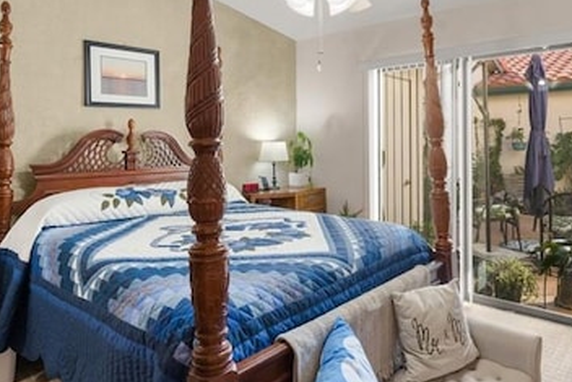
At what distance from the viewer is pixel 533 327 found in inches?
137

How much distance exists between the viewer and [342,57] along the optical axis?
4.55 m

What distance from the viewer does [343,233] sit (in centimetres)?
265

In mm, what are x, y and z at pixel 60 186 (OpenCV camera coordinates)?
(-1578, -59, 3445)

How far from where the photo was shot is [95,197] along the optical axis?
3234 millimetres

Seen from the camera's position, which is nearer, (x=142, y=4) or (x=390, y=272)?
(x=390, y=272)

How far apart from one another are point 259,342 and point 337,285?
503 millimetres

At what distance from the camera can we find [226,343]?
151 centimetres

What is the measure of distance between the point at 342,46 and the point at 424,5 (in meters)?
2.06

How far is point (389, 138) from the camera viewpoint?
14.8ft

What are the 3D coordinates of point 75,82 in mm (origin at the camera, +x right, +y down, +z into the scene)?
(-1597, -854, 3610)

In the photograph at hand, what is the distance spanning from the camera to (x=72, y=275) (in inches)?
96.3

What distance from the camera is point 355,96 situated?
4.50 m

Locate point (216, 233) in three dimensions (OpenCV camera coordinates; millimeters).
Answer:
(-200, 118, 1438)

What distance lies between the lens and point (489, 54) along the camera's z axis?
3.47 m

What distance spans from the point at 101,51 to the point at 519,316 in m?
3.93

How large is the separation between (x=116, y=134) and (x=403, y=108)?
102 inches

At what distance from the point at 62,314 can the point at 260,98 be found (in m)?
2.93

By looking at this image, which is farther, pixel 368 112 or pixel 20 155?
pixel 368 112

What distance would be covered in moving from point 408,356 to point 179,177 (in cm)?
260

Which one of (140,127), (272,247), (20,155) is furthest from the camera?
(140,127)

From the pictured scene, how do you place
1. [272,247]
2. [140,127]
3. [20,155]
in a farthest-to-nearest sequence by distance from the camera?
[140,127] > [20,155] > [272,247]

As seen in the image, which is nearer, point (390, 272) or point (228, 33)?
point (390, 272)
